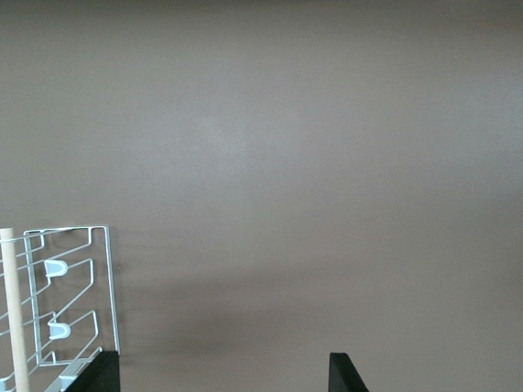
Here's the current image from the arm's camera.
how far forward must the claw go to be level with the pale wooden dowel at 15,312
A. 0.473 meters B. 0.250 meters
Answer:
B.
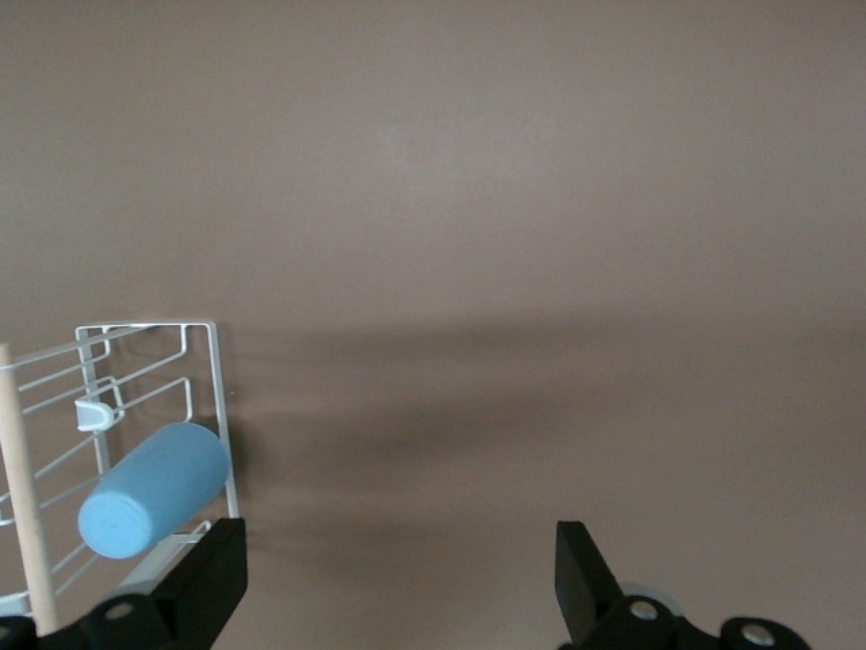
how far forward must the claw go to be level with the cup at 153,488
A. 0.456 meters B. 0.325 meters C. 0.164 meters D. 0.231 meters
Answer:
D.
